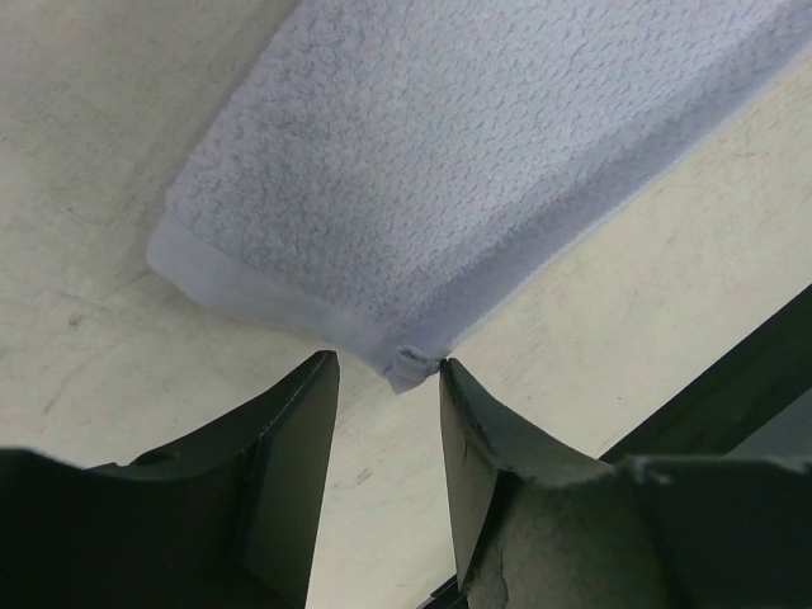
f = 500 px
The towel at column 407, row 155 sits 2.4 in from the gripper's fingertips.
